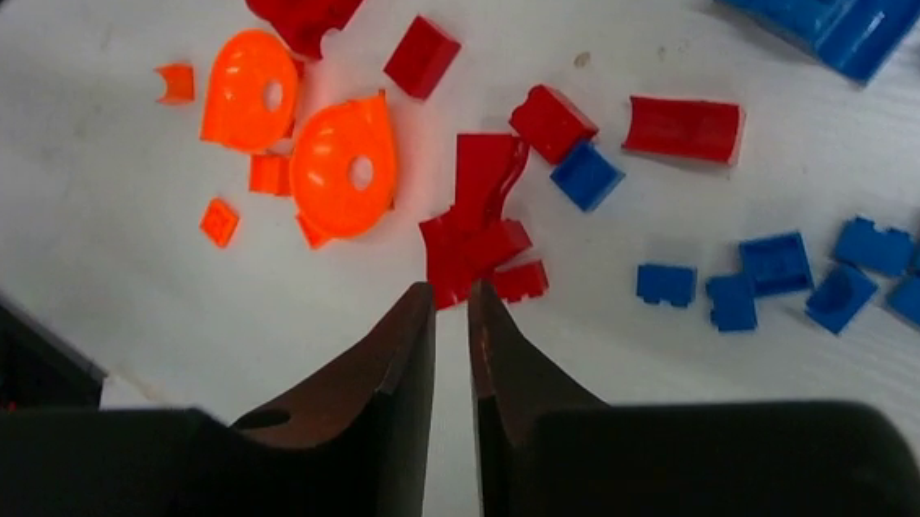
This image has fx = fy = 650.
Q: Does the hand show up to the left of the small orange brick seen at column 220, row 221 in the frame? Yes or no?
A: No
Q: Should the robot shift its gripper right or left to close the space between the gripper and the small blue brick seen at column 585, row 174?
A: Right
Q: Which way, left or right, should the blue arch be dragged across the image to reach the small blue brick seen at column 585, row 174?
A: Left
Q: Does 4 inches of forward motion undershoot the small blue brick seen at column 585, row 174, in terms of where the gripper's fingertips end up? Yes or no?
A: No
